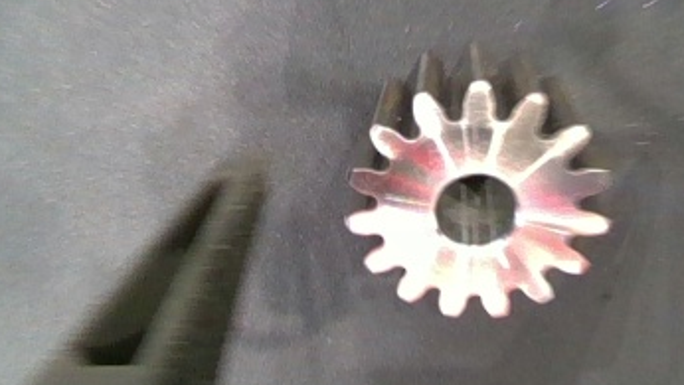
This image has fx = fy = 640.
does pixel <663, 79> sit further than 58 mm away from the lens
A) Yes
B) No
A) Yes

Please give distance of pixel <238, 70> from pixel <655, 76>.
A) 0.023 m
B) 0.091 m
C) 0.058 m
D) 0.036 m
B) 0.091 m

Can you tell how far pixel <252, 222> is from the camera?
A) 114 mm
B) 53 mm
A) 114 mm

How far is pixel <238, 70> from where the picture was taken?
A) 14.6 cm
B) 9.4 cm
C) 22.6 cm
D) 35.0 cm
A) 14.6 cm

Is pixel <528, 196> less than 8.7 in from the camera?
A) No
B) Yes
B) Yes

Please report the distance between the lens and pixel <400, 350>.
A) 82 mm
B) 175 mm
B) 175 mm

